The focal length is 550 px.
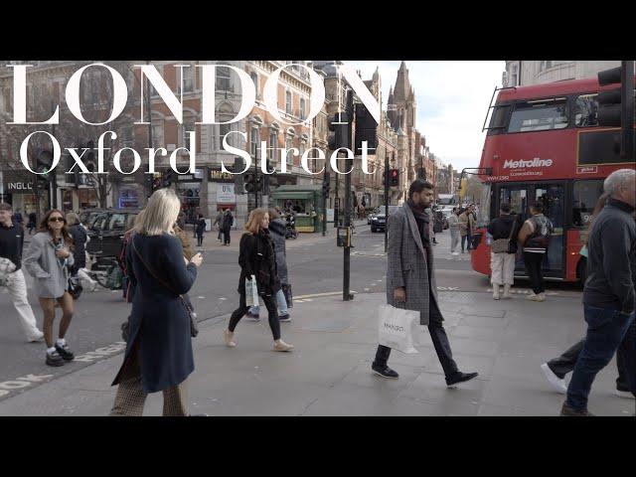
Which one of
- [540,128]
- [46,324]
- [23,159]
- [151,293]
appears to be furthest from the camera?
[23,159]

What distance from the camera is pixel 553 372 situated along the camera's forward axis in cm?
464

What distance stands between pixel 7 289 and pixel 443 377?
525cm

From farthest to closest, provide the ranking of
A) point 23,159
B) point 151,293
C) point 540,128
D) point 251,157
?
1. point 251,157
2. point 23,159
3. point 540,128
4. point 151,293

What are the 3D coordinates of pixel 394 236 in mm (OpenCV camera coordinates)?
(667, -22, 4816)

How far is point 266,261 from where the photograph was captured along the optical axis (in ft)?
20.4

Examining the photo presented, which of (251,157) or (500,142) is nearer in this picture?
(500,142)

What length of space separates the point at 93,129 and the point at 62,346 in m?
21.6

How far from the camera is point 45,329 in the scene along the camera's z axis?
226 inches

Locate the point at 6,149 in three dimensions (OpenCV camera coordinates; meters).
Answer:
(-16.54, -4.72, 29.12)

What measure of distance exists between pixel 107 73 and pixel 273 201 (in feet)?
53.1

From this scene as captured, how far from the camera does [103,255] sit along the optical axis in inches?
638

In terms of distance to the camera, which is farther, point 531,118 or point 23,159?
point 23,159

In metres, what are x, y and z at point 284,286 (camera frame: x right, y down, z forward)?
(-0.48, 0.70, 7.95)

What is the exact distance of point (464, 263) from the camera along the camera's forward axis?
55.0 feet

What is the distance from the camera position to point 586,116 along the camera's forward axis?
34.6ft

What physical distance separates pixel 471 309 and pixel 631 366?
472 cm

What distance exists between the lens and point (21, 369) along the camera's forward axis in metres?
5.64

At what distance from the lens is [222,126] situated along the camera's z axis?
123ft

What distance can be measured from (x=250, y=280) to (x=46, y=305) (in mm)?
2149

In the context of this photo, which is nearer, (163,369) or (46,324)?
(163,369)

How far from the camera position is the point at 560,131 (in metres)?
10.9

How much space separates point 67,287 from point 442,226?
33823mm
